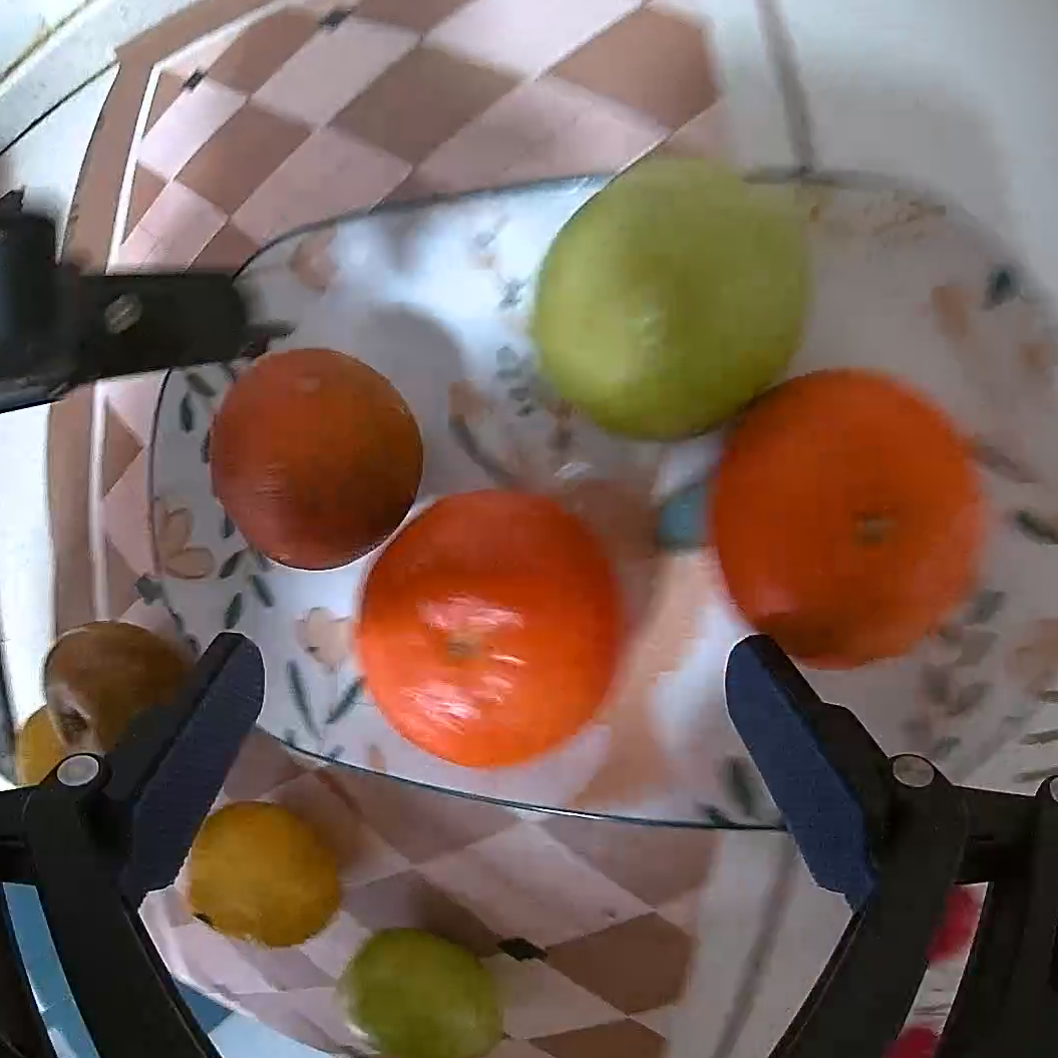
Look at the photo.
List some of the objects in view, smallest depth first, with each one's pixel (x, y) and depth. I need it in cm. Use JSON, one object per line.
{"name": "reddish-orange round fruit", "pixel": [847, 519], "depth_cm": 9.7}
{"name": "green lime", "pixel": [674, 297], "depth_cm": 10.4}
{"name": "reddish-orange round fruit", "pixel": [489, 631], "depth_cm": 12.0}
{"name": "reddish-orange round fruit", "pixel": [317, 457], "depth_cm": 13.1}
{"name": "yellow lemon", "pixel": [258, 872], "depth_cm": 16.2}
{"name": "yellow lemon", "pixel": [39, 748], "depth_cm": 19.3}

